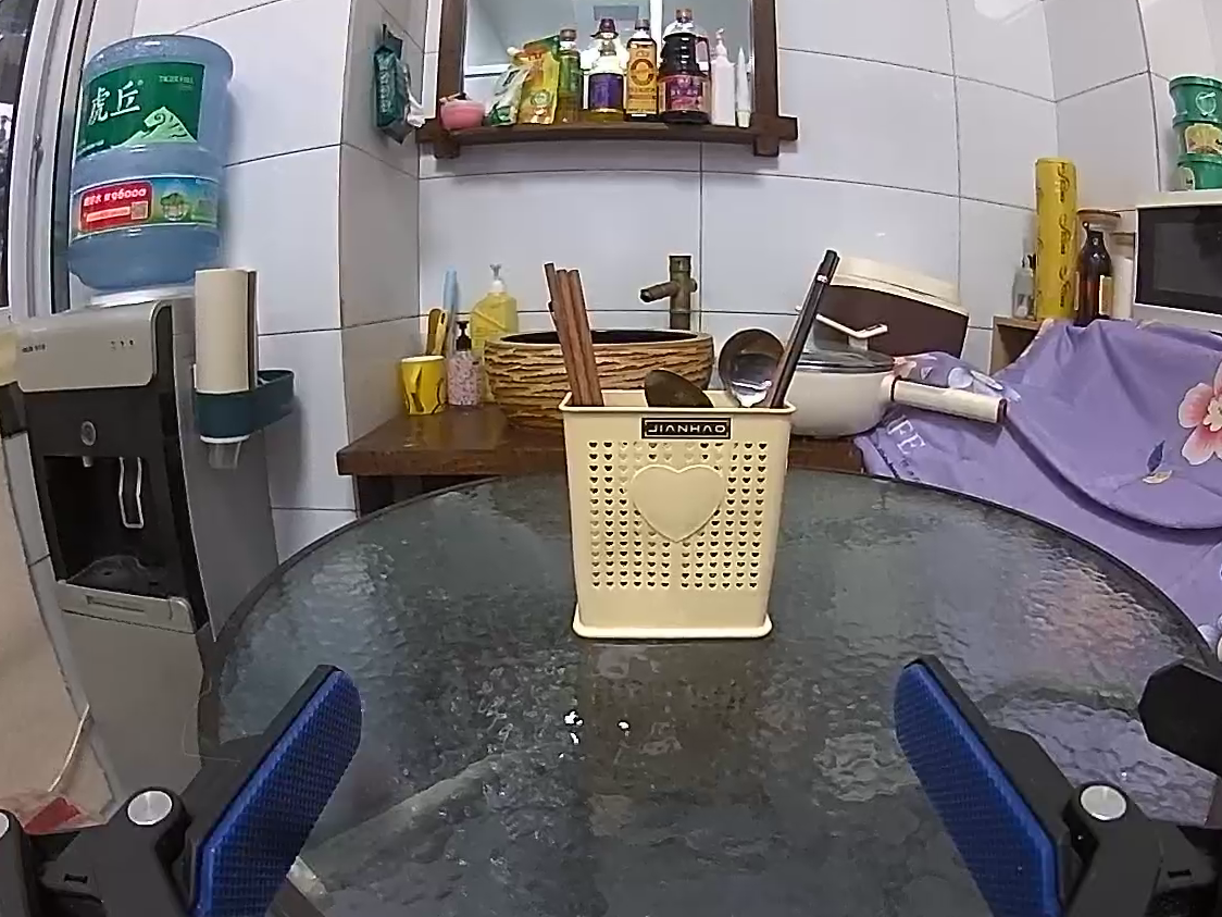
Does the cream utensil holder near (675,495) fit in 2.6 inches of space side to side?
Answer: No
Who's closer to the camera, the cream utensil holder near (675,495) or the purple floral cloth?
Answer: It's the cream utensil holder.
